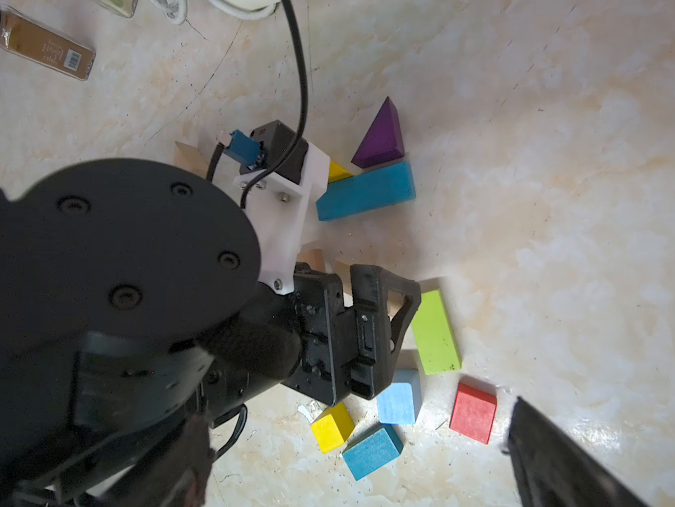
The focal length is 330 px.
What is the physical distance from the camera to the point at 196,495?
0.301ft

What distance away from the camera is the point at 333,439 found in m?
0.297

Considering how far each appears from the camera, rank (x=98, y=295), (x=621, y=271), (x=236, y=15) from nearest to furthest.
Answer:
(x=98, y=295)
(x=621, y=271)
(x=236, y=15)

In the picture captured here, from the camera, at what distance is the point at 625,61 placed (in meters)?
0.223

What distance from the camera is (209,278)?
0.099m

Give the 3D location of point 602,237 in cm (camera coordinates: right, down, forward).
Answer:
(19.6, -1.1, 23.0)

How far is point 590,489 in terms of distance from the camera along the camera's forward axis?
0.207 feet

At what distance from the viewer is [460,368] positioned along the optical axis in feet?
0.857

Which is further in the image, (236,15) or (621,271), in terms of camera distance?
(236,15)

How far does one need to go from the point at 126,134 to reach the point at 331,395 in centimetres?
43.1

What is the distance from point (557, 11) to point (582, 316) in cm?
22.0

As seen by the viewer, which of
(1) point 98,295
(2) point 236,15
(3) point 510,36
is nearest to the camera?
(1) point 98,295

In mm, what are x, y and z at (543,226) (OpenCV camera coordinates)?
(161, -20, 247)

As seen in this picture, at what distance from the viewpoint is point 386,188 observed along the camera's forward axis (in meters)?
0.284

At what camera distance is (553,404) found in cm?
24.5

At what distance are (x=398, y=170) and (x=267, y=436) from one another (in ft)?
0.925

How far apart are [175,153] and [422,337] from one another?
0.311 m

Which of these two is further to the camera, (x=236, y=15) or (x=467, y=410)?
(x=236, y=15)

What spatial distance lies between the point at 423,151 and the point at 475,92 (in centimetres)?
6.1

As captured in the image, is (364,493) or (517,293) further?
(364,493)

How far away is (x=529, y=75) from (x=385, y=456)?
12.48 inches

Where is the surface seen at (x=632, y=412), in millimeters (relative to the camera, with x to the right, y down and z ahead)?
(210, 106, 224)

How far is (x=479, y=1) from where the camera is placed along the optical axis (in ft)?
0.868
